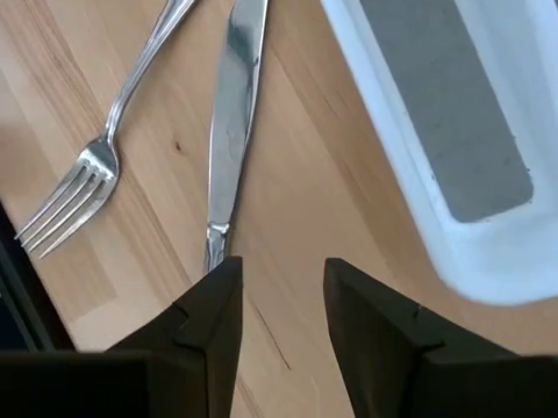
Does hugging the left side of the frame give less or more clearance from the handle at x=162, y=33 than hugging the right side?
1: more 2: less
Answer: 2
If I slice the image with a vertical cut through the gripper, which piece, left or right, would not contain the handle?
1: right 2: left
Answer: 1
